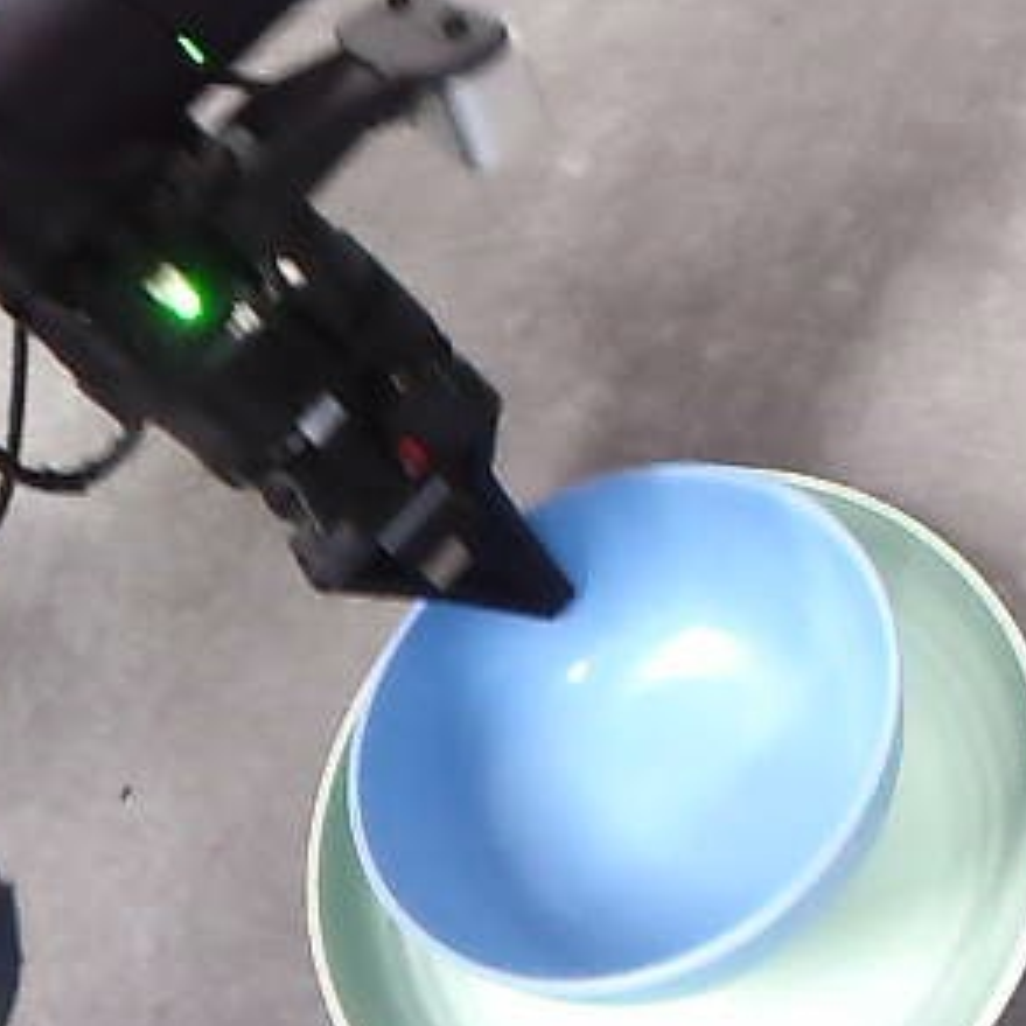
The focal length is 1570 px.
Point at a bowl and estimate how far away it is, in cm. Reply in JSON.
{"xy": [639, 723], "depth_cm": 41.5}
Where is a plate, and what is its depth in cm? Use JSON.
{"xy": [968, 856], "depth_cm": 39.4}
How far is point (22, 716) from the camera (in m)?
0.526
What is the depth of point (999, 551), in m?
0.437
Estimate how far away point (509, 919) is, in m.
0.386
